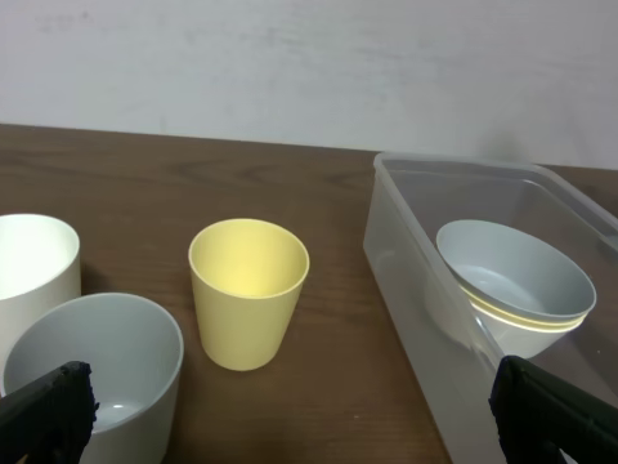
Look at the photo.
Were the white cup at <0, 271> dragged directly away from the gripper, would it drift left or right in this view? Format: JSON

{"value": "left"}

From the camera's spot, on which side of the yellow cup at <249, 258> should I tell someone to look for the white cup at <0, 271>, right or left? Format: JSON

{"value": "left"}

